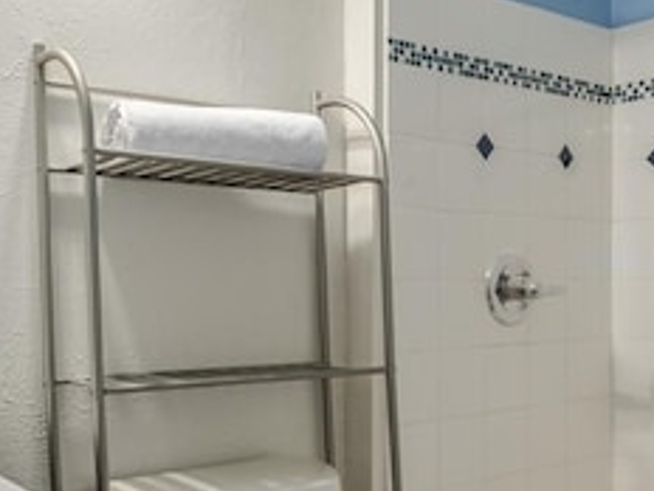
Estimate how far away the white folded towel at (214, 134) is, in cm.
154.1
